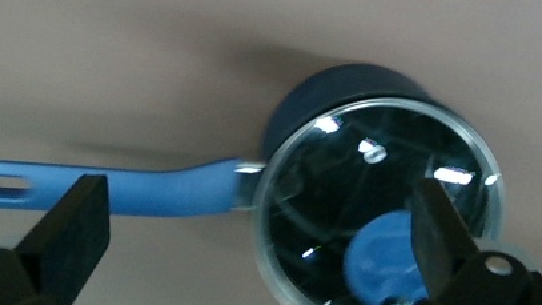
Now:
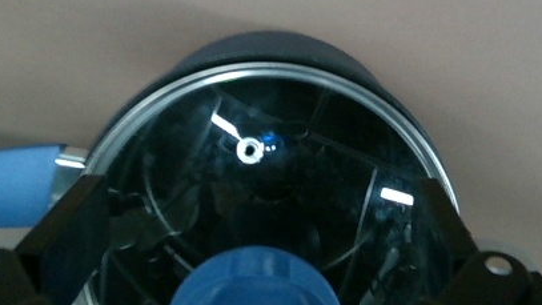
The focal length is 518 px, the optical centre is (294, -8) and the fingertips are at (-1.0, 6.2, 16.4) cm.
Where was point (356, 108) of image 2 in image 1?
[435, 123]
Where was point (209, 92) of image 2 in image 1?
[345, 118]
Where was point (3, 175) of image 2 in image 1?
[208, 181]
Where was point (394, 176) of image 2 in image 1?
[459, 164]
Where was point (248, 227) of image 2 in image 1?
[377, 202]
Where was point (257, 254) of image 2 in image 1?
[397, 215]
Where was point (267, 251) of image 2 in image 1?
[403, 212]
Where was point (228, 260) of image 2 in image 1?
[380, 221]
